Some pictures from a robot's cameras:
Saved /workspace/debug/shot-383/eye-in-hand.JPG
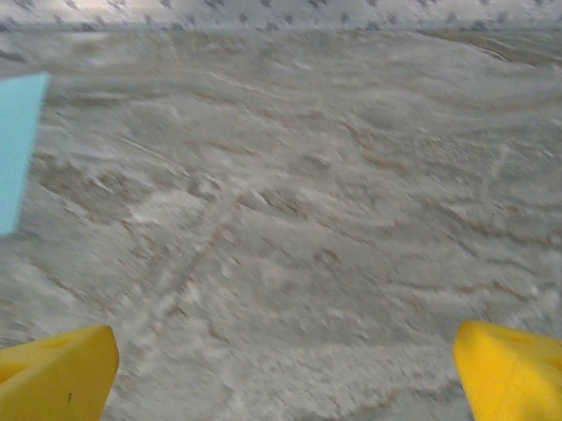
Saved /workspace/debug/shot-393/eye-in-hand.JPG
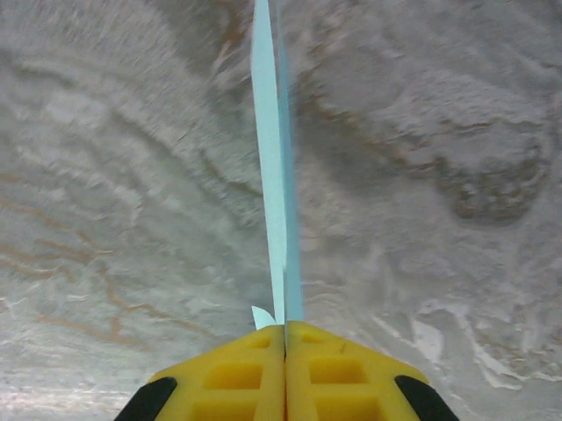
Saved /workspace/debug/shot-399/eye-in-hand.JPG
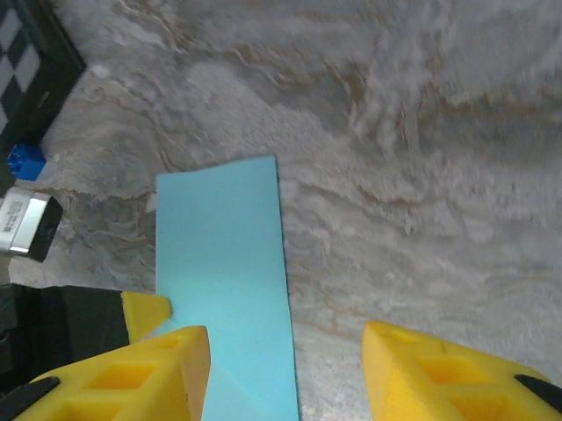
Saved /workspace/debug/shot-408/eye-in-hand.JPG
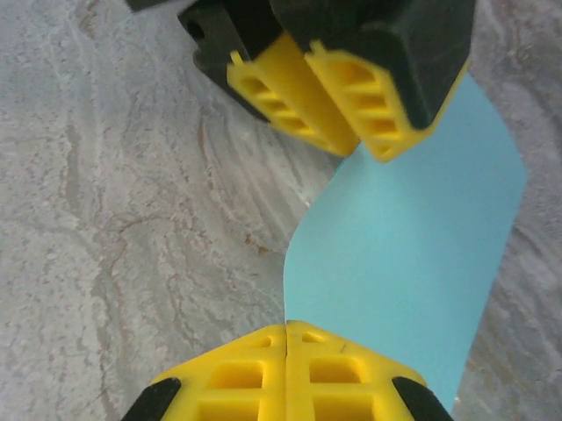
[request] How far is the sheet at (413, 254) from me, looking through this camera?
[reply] 6.4 inches
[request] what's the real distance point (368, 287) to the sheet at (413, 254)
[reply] 1.2 inches
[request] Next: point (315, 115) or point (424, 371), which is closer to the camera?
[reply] point (315, 115)
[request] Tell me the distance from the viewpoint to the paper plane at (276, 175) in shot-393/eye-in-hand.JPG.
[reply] 7.2 inches
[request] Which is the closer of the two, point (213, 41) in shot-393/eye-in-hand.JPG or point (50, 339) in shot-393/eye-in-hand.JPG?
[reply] point (50, 339) in shot-393/eye-in-hand.JPG
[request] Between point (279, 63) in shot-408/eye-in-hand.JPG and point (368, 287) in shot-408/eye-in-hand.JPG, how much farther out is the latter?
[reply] 1.9 inches
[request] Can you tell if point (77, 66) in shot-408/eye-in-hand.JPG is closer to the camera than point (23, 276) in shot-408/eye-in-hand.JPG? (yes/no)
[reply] no
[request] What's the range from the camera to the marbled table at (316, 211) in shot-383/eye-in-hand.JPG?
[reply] 9.5 inches
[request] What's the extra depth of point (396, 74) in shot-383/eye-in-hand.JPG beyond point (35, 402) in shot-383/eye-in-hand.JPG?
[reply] 10.0 inches
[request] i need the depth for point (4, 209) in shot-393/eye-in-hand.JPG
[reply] 5.4 inches
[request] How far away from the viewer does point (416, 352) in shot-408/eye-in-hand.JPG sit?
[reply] 5.7 inches
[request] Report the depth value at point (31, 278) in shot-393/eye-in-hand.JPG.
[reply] 5.6 inches
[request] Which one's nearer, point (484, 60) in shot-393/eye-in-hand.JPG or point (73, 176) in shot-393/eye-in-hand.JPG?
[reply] point (73, 176) in shot-393/eye-in-hand.JPG
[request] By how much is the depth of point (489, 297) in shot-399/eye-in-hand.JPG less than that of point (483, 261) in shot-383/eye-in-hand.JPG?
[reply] 1.3 inches
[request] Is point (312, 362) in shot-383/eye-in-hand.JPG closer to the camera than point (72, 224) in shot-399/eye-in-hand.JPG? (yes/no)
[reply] yes
